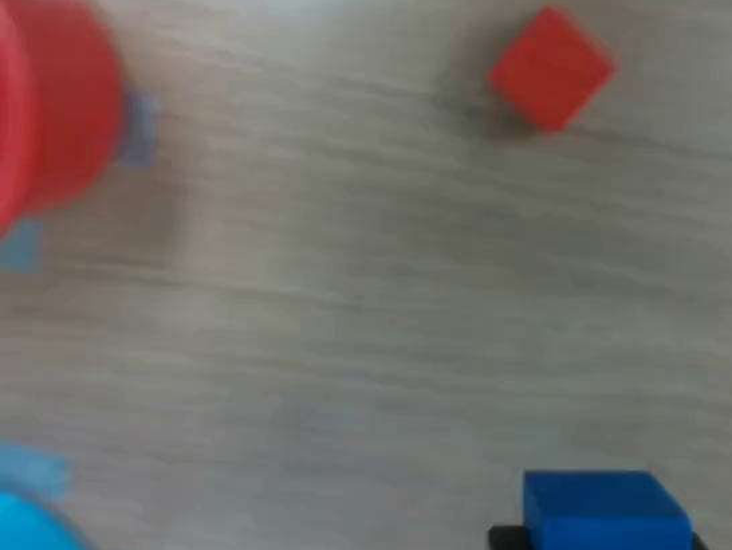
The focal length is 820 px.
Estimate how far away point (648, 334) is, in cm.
26.8
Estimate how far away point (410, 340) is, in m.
0.273
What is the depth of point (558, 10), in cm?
24.0
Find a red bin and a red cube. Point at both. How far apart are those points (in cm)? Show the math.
Red bin: at (61, 77), depth ≈ 20.2 cm
Red cube: at (553, 70), depth ≈ 22.3 cm
Gap across the image ≈ 12.3 cm
Depth gap = 22.3 - 20.2 = 2.1 cm
Distance = sqrt(gap across the image^2 + depth gap^2) = sqrt(12.3^2 + 2.1^2) = 12.5 cm
